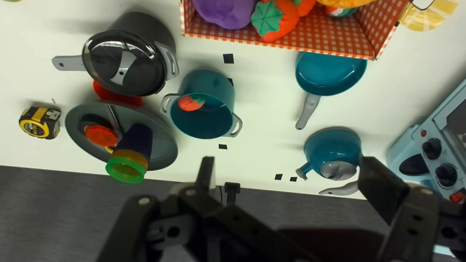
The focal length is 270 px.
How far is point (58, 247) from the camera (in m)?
1.024
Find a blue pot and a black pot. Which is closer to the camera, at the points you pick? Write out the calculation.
Blue pot: at (208, 123), depth ≈ 53.3 cm
Black pot: at (126, 58), depth ≈ 37.9 cm
Comparison: 37.9 < 53.3
Answer: black pot
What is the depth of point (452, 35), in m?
0.415
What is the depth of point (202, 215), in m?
0.097
